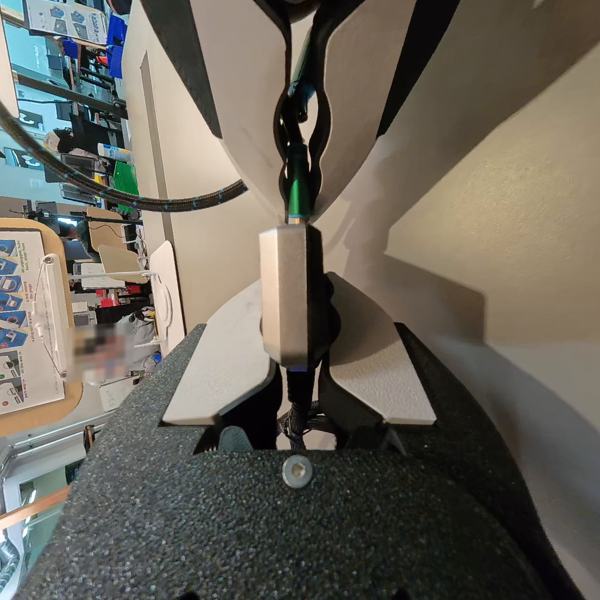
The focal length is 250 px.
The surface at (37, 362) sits 0.406 meters from the camera.
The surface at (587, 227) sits 0.098 meters from the camera.
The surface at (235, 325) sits 0.094 meters from the camera.
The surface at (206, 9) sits 0.072 meters from the camera.
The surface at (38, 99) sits 4.353 meters from the camera.
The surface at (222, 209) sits 0.304 meters from the camera.
